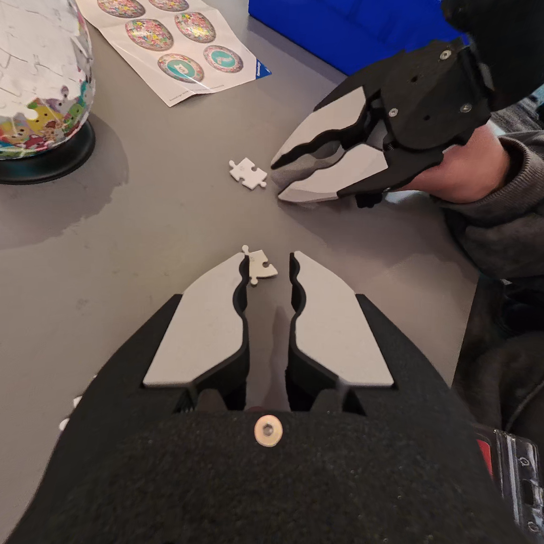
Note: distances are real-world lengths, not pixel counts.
Question: Report the point-to-point distance between the spot at column 529, row 123 and the spot at column 449, row 61.
Answer: 341.8 cm.

Question: What's the camera depth reading for the spot at column 184, row 59?
Answer: 25.1 cm.

Question: What's the camera's distance to the spot at column 72, row 4?
Answer: 11.9 cm.

Question: What is the direct line distance between the spot at column 184, row 59 and the spot at column 523, row 224?
Answer: 38.9 cm.

Question: Compared with the spot at column 529, row 123, is the spot at column 523, row 224 closer to the camera? Return a boolean.
Answer: True

Question: What is the direct line distance between the spot at column 149, row 293 and the spot at column 72, row 4?
Answer: 16.1 cm.

